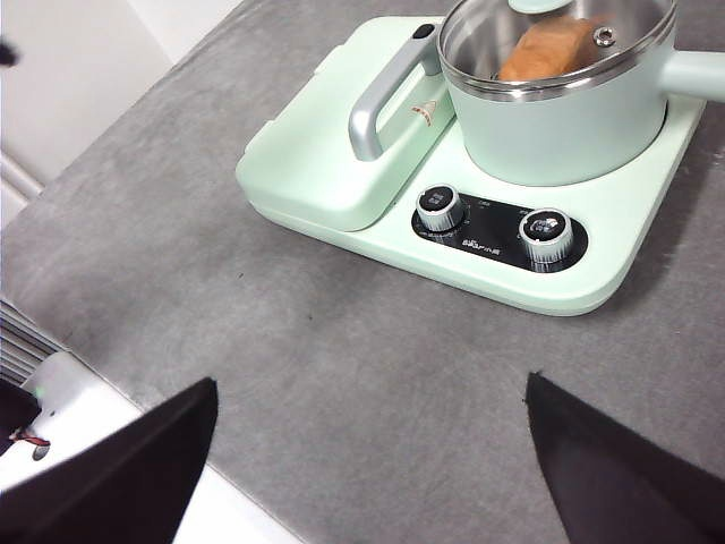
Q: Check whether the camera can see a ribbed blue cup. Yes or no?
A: no
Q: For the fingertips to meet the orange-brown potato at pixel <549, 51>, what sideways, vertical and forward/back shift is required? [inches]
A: right 4.7 inches, up 3.3 inches, forward 10.6 inches
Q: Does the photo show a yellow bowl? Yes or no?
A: no
